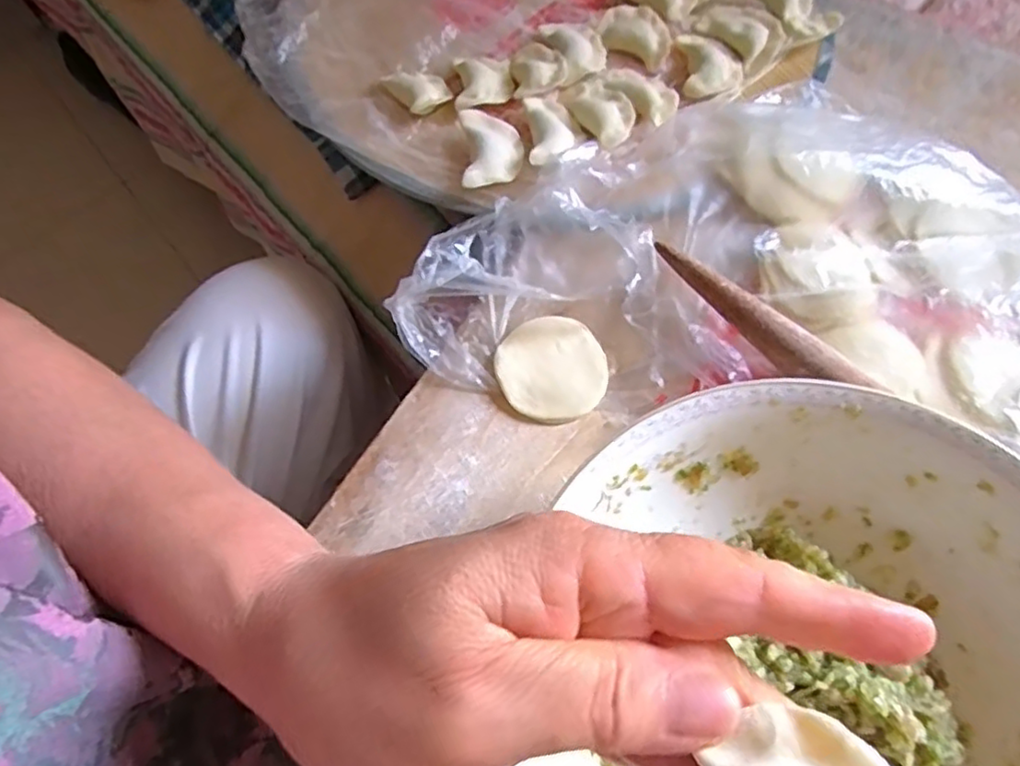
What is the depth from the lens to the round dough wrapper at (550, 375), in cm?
33.5
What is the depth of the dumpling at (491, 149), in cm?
37.8
